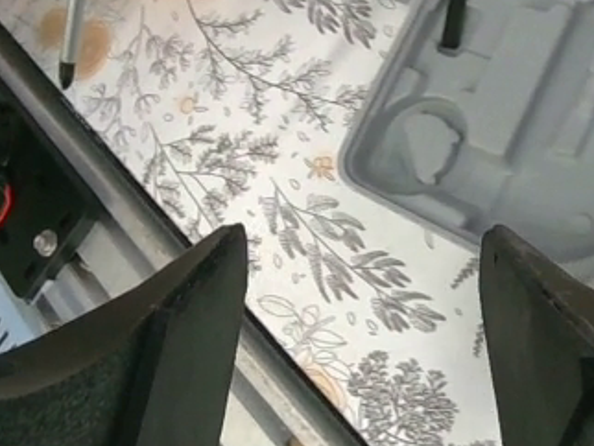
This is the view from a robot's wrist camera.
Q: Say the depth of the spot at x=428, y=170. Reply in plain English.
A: The depth of the spot at x=428, y=170 is 296 mm.
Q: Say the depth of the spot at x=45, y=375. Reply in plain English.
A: The depth of the spot at x=45, y=375 is 78 mm.
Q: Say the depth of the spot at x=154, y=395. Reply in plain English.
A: The depth of the spot at x=154, y=395 is 91 mm.
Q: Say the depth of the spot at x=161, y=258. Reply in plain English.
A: The depth of the spot at x=161, y=258 is 379 mm.
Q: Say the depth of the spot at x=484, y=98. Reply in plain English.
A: The depth of the spot at x=484, y=98 is 284 mm.
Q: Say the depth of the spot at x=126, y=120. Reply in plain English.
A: The depth of the spot at x=126, y=120 is 413 mm.
